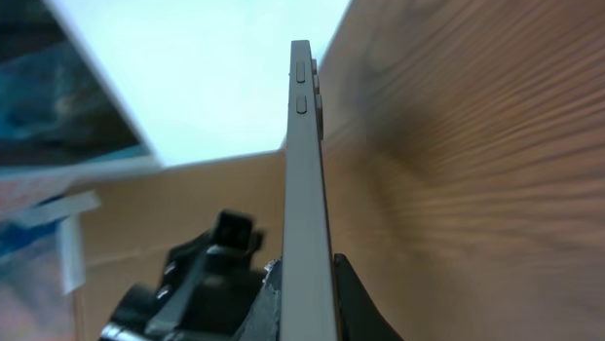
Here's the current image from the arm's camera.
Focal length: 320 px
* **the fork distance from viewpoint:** Not in this picture.
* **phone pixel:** (306, 189)
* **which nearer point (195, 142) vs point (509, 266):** Point (509, 266).
